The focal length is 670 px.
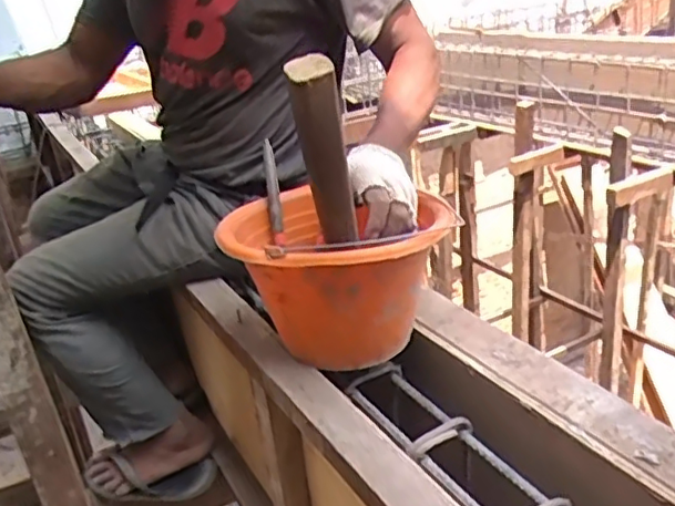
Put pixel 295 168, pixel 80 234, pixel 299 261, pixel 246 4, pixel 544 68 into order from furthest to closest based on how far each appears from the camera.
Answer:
pixel 544 68
pixel 80 234
pixel 295 168
pixel 246 4
pixel 299 261

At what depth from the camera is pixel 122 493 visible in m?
1.196

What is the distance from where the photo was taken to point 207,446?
4.016 feet

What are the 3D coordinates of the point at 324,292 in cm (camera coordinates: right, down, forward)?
(-1.3, 4.0, 68.0)

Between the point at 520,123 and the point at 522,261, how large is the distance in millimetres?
574

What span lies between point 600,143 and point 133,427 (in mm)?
2070

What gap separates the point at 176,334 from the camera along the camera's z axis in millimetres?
1203

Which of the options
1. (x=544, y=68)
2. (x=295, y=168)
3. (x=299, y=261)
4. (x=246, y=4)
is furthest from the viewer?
(x=544, y=68)

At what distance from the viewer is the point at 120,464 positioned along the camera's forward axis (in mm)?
1202

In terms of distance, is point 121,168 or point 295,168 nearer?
point 295,168

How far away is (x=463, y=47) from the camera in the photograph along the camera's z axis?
282.0 cm

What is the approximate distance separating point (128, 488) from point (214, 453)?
163mm

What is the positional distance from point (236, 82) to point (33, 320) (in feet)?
1.635

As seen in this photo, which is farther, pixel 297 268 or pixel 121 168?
pixel 121 168

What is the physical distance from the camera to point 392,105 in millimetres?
844

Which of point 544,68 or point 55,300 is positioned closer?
point 55,300

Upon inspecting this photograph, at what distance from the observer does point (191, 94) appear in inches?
33.97

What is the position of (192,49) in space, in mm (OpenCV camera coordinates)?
(-177, -249, 826)

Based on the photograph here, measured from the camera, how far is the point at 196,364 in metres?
1.259

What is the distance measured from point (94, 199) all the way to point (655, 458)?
944mm

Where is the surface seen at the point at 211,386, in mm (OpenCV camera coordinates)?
(-235, 249, 1254)

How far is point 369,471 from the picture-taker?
604 millimetres

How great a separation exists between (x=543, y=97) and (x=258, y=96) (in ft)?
6.535
